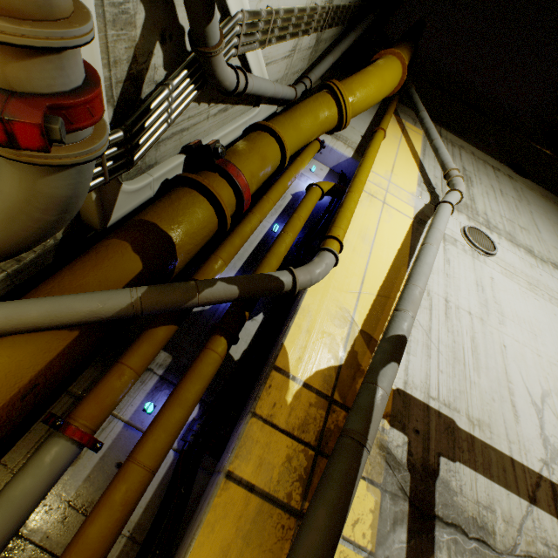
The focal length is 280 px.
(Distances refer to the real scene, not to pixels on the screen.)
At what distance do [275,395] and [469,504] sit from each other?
2094 millimetres

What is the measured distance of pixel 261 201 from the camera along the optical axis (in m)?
4.18

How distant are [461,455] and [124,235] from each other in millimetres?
4061

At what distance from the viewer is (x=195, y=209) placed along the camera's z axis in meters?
3.25

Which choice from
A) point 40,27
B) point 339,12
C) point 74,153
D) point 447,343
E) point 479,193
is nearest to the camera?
point 40,27

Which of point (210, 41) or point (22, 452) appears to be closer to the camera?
point (22, 452)

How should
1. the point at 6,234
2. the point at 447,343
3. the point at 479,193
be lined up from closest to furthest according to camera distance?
1. the point at 6,234
2. the point at 447,343
3. the point at 479,193

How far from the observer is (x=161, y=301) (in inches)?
91.2

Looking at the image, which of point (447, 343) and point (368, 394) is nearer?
point (368, 394)

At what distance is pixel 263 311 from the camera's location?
3.58 m

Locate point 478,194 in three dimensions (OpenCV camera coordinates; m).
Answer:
(5.28, -2.23, 7.39)

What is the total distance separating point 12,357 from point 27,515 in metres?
0.99

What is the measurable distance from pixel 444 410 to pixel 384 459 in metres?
1.04

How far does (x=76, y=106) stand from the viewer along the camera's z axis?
1.35 meters

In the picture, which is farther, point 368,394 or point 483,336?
point 483,336

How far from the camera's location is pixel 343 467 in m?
1.99

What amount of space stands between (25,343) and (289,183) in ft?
13.2

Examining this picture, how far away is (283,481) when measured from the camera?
221 centimetres

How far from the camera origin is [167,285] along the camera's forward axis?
239 centimetres

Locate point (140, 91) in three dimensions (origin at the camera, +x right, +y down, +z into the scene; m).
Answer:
(-1.26, -1.70, 2.54)

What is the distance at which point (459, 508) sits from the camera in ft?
8.41

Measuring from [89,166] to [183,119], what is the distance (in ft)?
6.67

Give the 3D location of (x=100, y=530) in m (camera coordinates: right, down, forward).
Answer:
(-1.12, 1.59, 1.76)
